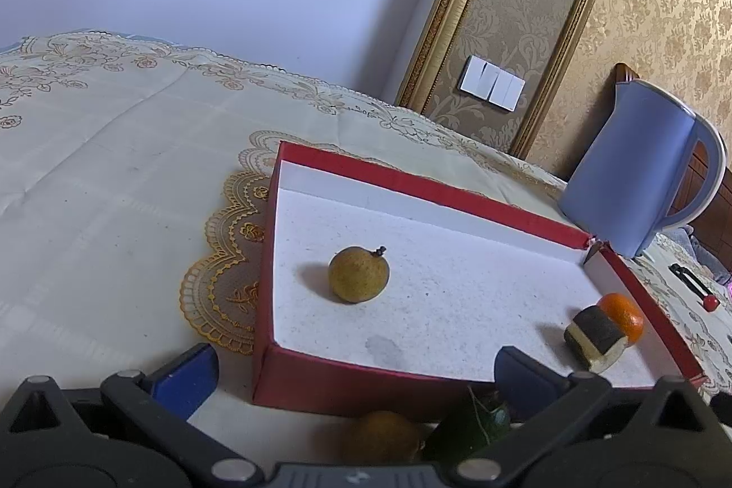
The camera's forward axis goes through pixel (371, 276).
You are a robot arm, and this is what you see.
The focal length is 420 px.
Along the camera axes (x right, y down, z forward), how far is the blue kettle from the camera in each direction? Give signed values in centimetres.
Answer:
(35.6, -9.5, 44.8)
